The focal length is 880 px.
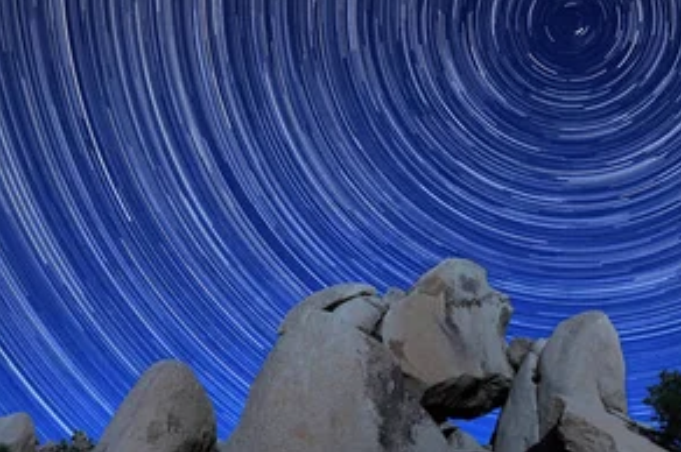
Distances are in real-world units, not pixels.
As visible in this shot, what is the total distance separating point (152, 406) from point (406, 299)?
45.8 feet

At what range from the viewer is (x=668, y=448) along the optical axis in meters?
36.9

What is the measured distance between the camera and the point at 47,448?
48.5 meters

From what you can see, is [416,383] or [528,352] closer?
[416,383]

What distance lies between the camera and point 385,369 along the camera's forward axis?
2841cm

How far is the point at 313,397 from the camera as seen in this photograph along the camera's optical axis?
27001mm

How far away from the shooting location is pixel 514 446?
37726 millimetres

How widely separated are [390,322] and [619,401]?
10729mm

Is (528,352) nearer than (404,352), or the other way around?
(404,352)

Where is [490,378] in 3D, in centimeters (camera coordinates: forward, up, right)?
(3678, -657, 640)

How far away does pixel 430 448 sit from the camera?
27.5 metres

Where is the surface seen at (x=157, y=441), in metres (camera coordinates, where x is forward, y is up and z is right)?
(24.98, -5.93, -4.88)

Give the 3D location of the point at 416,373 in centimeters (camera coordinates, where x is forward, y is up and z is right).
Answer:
(3512, -600, 307)

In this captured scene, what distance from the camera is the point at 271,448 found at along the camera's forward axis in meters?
26.0

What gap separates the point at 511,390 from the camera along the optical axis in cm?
3947

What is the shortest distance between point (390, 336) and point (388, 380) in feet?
25.8

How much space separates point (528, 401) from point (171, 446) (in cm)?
1865

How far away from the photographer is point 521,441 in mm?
37497

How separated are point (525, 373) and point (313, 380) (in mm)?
15409

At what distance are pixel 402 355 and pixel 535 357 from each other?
834 cm
